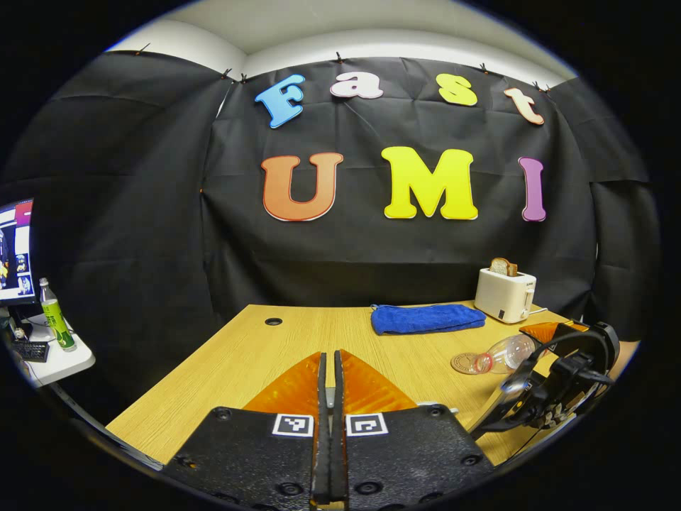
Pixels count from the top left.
Which sits in front relative to the camera, the towel located at <425, 318> or the coaster located at <464, 363>?

the coaster

Is the tabletop located at <235, 369> less than 86 centimeters from the camera? Yes or no?

yes

Find out if pixel <261, 182> is farther than 33 centimeters from the camera
Yes or no?

yes

what depth is pixel <309, 195> at
I need it in centimetres.

78 centimeters

The towel located at <425, 318> from the coaster located at <464, 363>, distance? I need it in centimetres.

22 centimeters

Say how far pixel <464, 140> is from pixel <465, 337>. I need it in centimetres.

82 centimeters

Measure how far the tabletop located at <235, 369> and pixel <396, 203> are from each other. I need it in centimetres.

72 centimeters

At what distance from the camera does pixel <183, 320> appear? I need it in centimetres.

68 centimeters

